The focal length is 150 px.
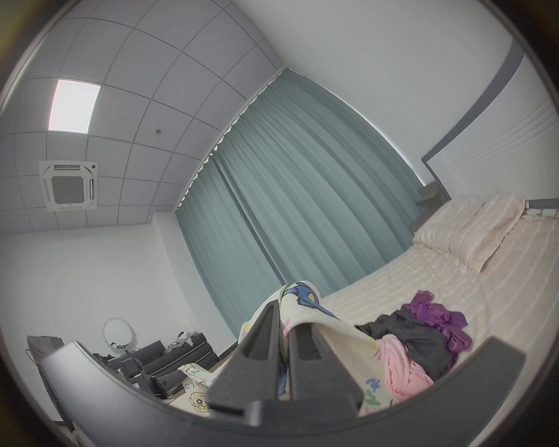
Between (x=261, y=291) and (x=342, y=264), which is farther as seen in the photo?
(x=261, y=291)

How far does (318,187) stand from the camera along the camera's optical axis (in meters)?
1.48

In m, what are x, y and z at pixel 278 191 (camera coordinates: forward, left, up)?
(1.690, 0.001, 0.361)

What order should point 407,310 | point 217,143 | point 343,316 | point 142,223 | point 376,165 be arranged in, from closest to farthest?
1. point 407,310
2. point 343,316
3. point 376,165
4. point 217,143
5. point 142,223

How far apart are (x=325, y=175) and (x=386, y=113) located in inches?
31.31

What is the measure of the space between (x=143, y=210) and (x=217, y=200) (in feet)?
5.42

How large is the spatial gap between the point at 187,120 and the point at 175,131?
0.714 ft

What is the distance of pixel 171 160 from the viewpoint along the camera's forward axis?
6.224 ft

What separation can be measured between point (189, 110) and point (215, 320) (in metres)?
3.20

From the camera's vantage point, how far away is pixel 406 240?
112.8cm

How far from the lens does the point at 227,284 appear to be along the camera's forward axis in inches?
86.29

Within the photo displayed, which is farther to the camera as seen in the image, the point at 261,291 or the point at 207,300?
the point at 207,300

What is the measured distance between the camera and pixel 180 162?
2.04 m

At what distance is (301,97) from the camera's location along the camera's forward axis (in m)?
1.48

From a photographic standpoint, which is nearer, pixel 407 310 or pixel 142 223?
pixel 407 310

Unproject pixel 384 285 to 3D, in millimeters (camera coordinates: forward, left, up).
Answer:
(722, -609, -358)

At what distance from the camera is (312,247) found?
1.54 metres

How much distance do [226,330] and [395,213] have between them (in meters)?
2.99

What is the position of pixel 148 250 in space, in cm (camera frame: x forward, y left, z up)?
(230.0, 250.2, -50.9)

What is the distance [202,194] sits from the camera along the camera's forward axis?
2.36 m

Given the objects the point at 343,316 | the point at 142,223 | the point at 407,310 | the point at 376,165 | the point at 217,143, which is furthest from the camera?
the point at 142,223

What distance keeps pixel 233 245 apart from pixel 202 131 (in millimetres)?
1728

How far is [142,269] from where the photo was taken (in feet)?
6.68
